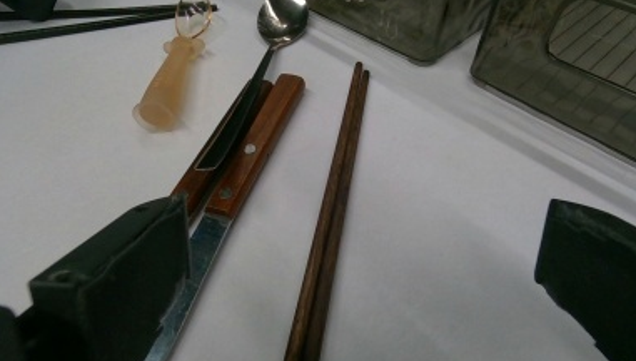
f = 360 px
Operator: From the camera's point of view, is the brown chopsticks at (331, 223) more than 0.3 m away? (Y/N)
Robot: N
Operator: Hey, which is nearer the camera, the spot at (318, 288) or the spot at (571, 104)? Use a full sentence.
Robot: Of the two, the spot at (318, 288) and the spot at (571, 104), the one nearest the camera is the spot at (318, 288).
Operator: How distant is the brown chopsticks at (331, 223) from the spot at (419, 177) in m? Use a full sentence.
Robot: The distance of the spot at (419, 177) from the brown chopsticks at (331, 223) is about 0.049 m.
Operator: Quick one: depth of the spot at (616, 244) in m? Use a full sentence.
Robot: Along the camera's viewing axis, the spot at (616, 244) is 0.065 m out.
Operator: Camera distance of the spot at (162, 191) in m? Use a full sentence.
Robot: The distance between the lens and the spot at (162, 191) is 0.173 m.
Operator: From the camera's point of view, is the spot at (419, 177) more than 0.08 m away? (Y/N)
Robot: Y
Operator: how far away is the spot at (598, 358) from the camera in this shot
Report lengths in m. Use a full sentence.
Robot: From the viewpoint of this photo, the spot at (598, 358) is 0.118 m away.
